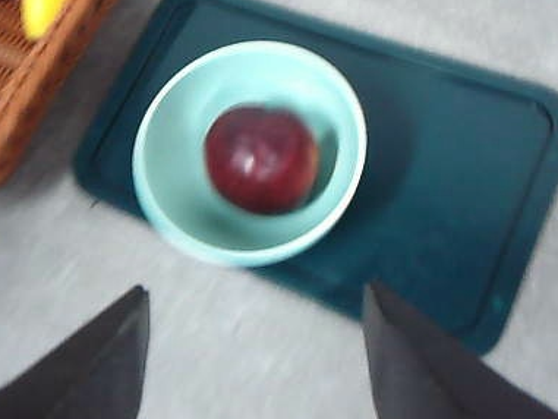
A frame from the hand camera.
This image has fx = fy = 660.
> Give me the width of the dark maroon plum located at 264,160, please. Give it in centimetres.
5.8 cm
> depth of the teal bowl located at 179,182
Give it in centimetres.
36.8 cm
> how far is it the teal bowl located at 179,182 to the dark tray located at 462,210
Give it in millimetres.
155 mm
